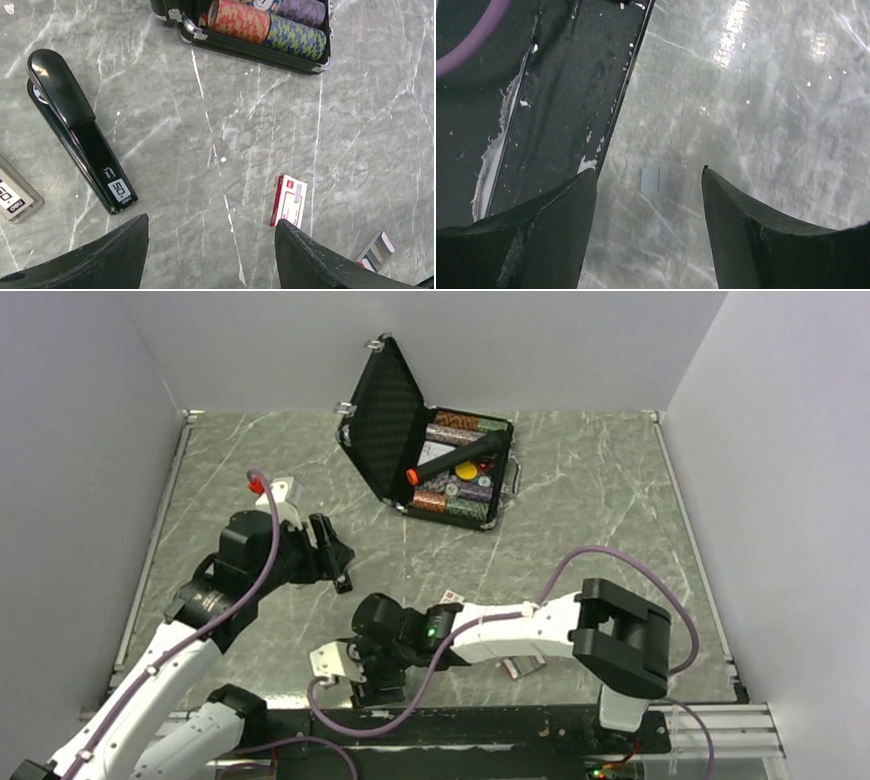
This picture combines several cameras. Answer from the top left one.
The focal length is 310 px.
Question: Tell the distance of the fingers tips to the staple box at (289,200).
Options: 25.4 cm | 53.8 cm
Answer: 25.4 cm

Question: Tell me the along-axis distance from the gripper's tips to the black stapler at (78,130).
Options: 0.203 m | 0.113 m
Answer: 0.113 m

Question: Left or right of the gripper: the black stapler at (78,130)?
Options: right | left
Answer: left

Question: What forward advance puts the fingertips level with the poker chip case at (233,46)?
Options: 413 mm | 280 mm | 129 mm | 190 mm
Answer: 280 mm

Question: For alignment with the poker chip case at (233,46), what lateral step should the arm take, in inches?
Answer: Right 0.5 in.

